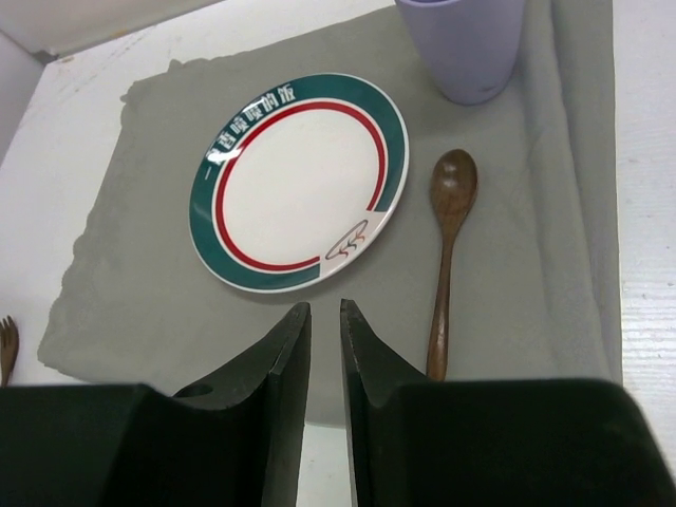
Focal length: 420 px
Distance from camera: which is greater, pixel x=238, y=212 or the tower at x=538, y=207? This photo doesn't show any tower.
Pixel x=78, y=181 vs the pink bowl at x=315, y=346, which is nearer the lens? The camera can't see the pink bowl from here.
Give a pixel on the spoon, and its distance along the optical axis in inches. x=449, y=227, 11 inches
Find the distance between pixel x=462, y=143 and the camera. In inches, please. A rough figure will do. 12 inches.
